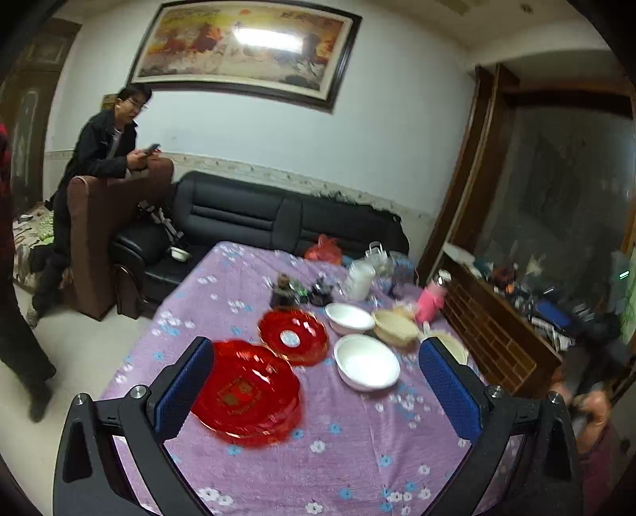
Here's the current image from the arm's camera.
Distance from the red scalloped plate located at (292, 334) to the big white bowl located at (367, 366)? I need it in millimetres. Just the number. 194
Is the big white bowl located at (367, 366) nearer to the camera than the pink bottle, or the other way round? big white bowl
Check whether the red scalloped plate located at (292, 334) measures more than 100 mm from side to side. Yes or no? yes
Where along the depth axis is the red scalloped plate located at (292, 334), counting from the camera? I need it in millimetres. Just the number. 573
